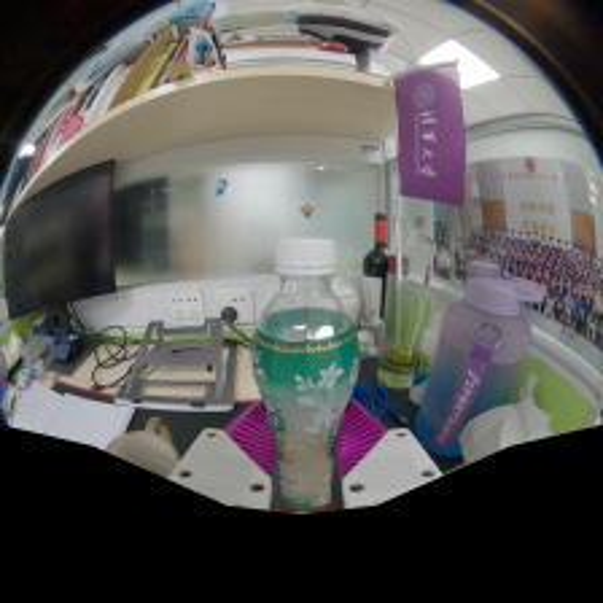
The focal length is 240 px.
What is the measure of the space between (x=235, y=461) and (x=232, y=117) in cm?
46.3

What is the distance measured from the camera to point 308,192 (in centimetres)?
48.6

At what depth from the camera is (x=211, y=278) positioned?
51.3cm

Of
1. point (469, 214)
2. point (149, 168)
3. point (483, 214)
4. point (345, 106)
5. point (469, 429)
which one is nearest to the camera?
point (469, 429)

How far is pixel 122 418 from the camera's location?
9.58 inches

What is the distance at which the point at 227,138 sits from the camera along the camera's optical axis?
40.4 centimetres

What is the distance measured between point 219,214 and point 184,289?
185 millimetres

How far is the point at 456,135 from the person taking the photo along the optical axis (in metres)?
0.15

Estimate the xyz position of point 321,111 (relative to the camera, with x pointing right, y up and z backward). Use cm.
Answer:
(3.4, 33.3, -31.3)

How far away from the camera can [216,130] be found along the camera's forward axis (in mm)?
352

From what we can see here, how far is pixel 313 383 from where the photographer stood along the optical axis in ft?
0.31

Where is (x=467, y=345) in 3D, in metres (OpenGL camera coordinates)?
(0.146, -0.040, -0.167)

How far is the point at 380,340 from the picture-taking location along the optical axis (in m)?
0.41

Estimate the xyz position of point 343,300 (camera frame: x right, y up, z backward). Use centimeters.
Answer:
(7.5, 0.1, -42.7)

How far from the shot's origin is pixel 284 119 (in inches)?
13.54

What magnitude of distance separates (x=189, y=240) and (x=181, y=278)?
0.09m

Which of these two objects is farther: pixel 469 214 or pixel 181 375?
pixel 181 375

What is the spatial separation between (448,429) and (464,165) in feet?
0.84

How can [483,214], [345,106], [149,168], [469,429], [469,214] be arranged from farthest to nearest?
[149,168] → [345,106] → [469,214] → [483,214] → [469,429]

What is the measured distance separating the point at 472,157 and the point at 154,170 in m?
0.62

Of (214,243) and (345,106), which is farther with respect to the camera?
(214,243)

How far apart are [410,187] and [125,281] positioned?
63.7cm

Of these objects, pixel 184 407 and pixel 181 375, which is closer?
pixel 184 407
